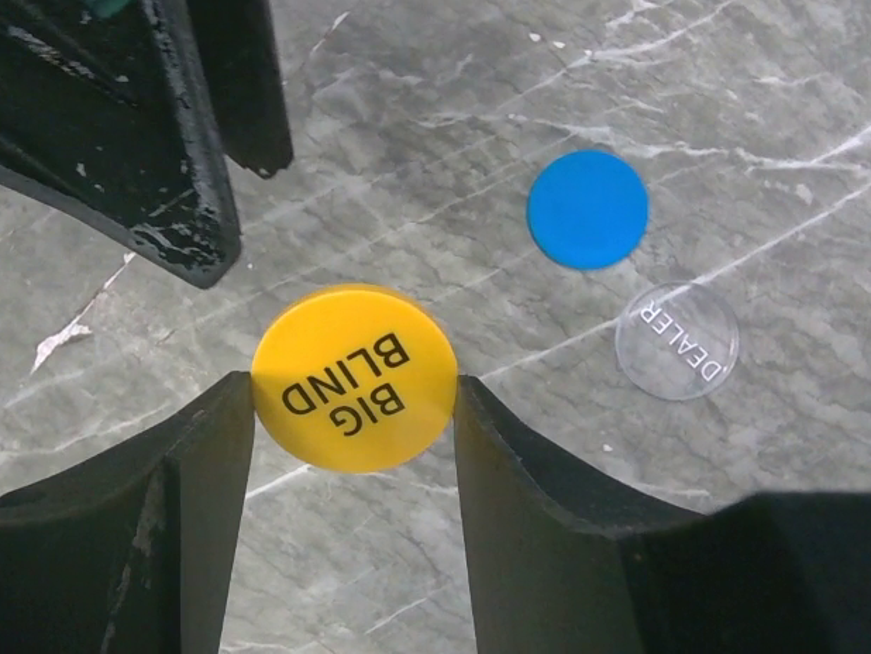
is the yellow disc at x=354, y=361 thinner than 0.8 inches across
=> No.
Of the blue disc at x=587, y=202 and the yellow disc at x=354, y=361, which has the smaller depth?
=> The yellow disc.
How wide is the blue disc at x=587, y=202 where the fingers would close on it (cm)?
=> Around 5.1 centimeters.
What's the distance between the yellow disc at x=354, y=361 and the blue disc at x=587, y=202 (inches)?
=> Around 6.3 inches.
